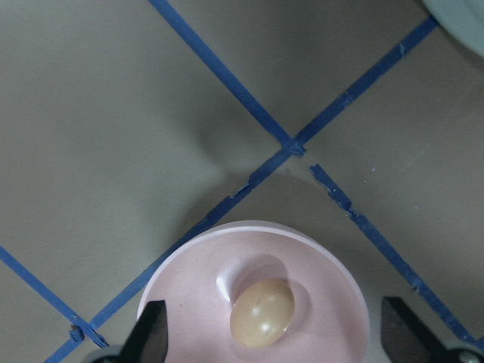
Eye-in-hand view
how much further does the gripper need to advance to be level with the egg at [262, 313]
The forward offset of the egg at [262, 313] from the gripper's fingertips along the gripper's axis is 2.6 inches.

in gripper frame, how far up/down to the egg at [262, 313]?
The TCP, moving up or down in gripper coordinates to center on the egg at [262, 313], needs to go 1.4 inches down.

